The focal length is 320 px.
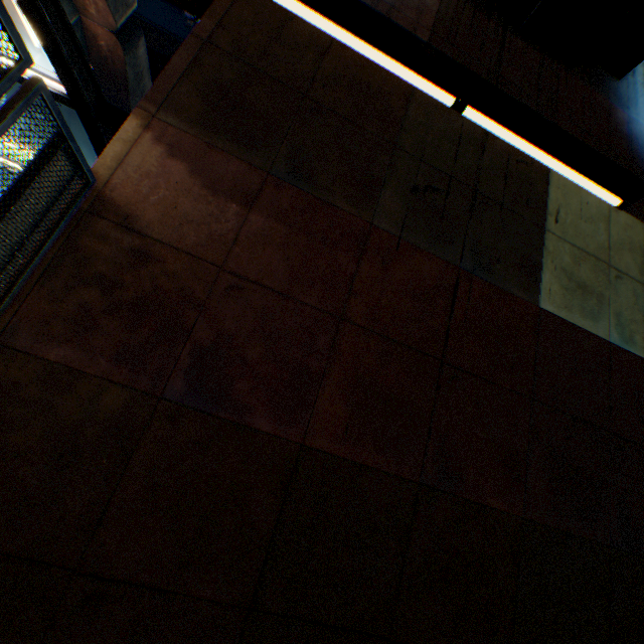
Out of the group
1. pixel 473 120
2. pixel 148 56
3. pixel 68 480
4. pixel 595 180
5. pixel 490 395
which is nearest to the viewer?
pixel 68 480

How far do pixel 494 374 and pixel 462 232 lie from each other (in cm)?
218

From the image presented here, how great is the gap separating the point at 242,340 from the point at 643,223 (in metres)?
8.29

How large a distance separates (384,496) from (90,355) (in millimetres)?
3394

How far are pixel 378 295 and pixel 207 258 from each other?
7.09ft

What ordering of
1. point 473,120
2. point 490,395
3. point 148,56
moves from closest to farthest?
point 473,120, point 490,395, point 148,56

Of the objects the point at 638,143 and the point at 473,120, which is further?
the point at 638,143

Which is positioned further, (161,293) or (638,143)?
(638,143)

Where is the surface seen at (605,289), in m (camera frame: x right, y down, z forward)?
(4.98, -0.57, 5.66)

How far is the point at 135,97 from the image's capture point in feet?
44.6

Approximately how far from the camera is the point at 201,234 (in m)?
3.73

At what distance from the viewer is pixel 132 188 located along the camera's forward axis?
11.9 feet

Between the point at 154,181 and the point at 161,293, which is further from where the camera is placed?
the point at 154,181

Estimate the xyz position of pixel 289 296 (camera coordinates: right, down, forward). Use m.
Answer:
(-0.39, -0.31, 3.86)

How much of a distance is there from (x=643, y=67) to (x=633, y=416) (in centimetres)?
940

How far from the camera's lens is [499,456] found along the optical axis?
13.7ft

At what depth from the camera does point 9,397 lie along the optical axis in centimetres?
284

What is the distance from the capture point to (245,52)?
4.59 meters

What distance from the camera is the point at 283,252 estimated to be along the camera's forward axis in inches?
157

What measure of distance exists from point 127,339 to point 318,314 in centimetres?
205

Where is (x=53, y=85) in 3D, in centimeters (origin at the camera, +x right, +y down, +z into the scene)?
(-424, -375, 509)

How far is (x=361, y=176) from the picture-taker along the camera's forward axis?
183 inches

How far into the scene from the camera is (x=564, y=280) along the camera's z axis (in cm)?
540
